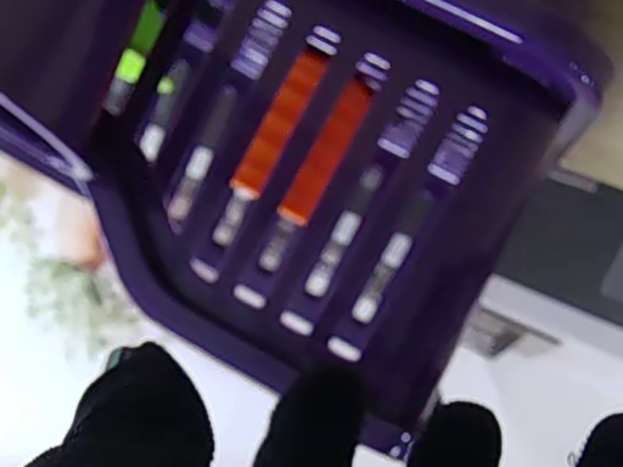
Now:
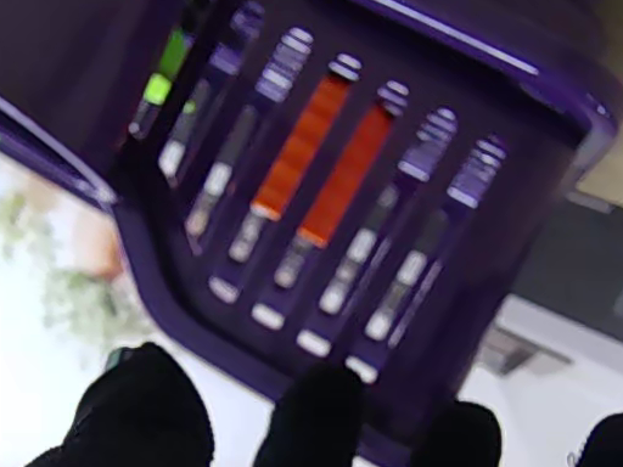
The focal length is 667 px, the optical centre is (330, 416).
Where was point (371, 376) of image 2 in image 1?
[355, 356]
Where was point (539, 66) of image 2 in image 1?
[521, 34]
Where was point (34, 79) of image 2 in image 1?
[3, 51]
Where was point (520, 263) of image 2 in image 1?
[502, 242]
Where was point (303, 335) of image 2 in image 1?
[286, 314]
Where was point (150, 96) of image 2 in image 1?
[124, 73]
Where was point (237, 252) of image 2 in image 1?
[221, 236]
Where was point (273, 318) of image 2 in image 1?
[254, 297]
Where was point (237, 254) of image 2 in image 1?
[221, 239]
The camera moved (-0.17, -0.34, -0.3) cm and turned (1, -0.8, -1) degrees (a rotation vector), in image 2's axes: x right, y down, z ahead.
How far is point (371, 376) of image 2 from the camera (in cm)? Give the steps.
Match in image 1: (355, 356)
Lens distortion: small
Corrected for the turn = (355, 356) rotated by (-1, 0.8, 1) degrees = (365, 368)
Shift in y = 368 − 376 = -8 px, too small to triangulate
Estimated depth ≈ 25.0 cm
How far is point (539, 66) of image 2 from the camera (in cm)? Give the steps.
Match in image 1: (521, 34)
Lens distortion: small
Corrected for the turn = (521, 34) rotated by (-1, 0.8, 1) degrees = (536, 51)
Shift in y = 51 − 66 = -15 px
Pixels from centre = 51 − 416 = -365 px
Depth = (focal length × move down − pixels from centre × move ahead) / shift = (667 × (-0.34) − (-365) × (-0.3)) / (-15) = (-226.78 − 109.5) / (-15) = -336.28 / (-15) = 22.4 cm
